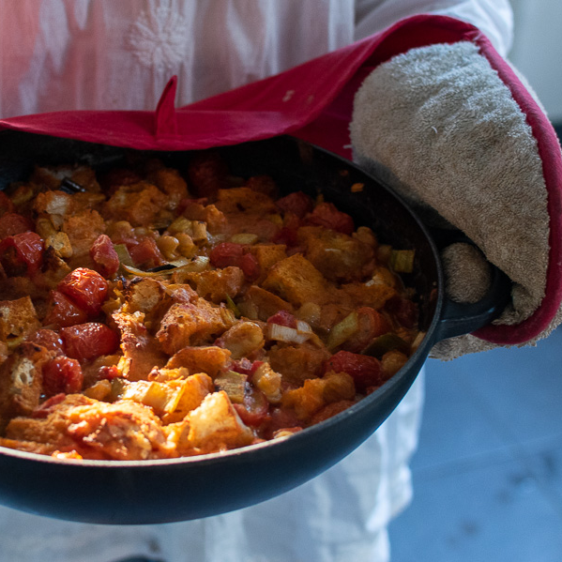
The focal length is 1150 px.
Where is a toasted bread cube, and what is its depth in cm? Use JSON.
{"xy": [119, 430], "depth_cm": 50.2}
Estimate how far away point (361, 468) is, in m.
0.79
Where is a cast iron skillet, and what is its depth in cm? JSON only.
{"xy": [176, 474], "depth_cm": 46.8}
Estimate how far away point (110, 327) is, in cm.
56.9
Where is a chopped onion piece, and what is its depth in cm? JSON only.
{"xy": [178, 266], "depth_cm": 61.3}
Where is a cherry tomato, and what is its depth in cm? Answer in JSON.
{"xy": [89, 341], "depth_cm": 55.6}
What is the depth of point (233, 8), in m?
0.70
